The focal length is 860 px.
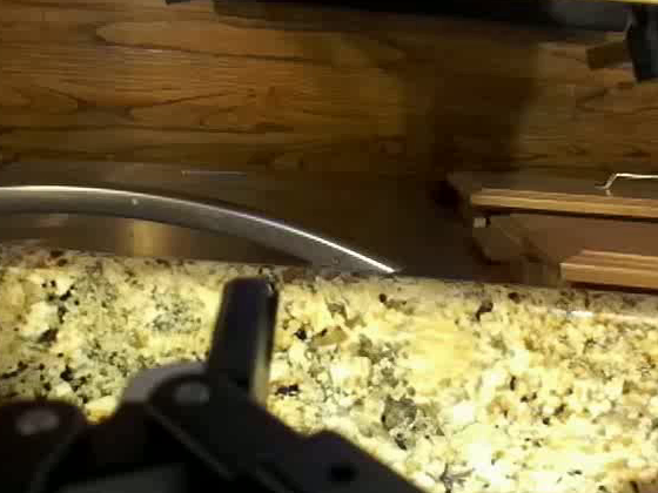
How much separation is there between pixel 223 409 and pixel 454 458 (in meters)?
0.46

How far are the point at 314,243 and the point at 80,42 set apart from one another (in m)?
1.09

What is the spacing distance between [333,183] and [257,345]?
1.37 metres

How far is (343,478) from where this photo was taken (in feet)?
0.30

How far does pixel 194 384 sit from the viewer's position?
0.12 metres

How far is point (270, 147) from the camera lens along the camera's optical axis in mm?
1561

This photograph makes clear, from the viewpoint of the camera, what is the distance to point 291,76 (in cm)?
154.1

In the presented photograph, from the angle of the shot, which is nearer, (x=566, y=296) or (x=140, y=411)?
(x=140, y=411)

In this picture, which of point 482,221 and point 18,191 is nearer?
point 18,191

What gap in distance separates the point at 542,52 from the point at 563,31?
50 mm

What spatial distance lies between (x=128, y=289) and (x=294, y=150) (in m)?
1.04

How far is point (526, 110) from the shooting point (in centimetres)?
151.2

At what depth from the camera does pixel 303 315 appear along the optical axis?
53.6 cm

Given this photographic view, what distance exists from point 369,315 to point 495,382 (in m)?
0.09

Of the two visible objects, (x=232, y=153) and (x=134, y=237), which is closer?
(x=134, y=237)

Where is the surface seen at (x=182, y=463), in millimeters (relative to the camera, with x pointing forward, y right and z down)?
(107, -18, 27)

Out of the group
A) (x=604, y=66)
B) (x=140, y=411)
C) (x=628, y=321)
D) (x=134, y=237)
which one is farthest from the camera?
(x=604, y=66)

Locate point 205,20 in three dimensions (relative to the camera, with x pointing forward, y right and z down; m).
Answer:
(1.539, -0.220, -0.403)

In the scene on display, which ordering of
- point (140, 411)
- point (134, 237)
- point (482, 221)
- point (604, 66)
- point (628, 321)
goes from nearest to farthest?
point (140, 411) < point (628, 321) < point (134, 237) < point (482, 221) < point (604, 66)

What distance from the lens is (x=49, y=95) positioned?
5.160ft

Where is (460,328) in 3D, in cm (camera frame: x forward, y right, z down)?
(53.4, 8.2, 5.1)

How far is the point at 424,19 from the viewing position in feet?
4.93

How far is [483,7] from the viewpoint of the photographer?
149.1 cm
